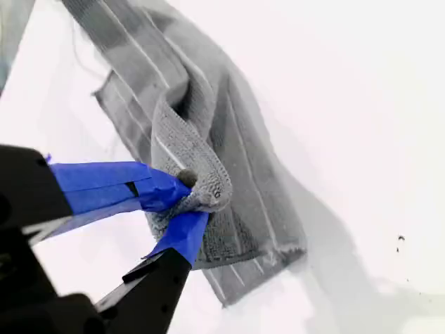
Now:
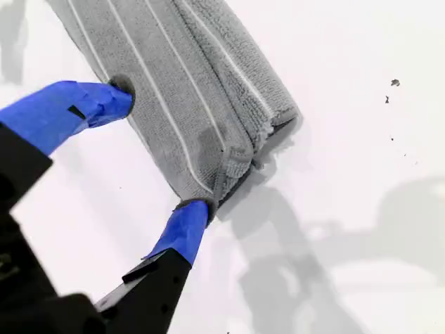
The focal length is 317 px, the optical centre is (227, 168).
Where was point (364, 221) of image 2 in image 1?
out of view
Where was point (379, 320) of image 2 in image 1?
out of view
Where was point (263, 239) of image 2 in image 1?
out of view
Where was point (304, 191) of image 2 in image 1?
[331, 321]
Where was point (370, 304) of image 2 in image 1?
out of view
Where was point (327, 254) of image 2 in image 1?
out of view
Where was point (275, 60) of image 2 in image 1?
[298, 213]
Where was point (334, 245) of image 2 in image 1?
out of view
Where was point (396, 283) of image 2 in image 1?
out of view
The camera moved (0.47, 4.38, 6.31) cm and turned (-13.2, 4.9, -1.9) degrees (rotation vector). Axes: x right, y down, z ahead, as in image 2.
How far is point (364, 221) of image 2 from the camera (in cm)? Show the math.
Same point in image 1: out of view, so can't triangulate
Depth ≈ 18.6 cm
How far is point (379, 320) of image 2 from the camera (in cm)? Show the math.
Same point in image 1: out of view, so can't triangulate
Depth ≈ 19.0 cm
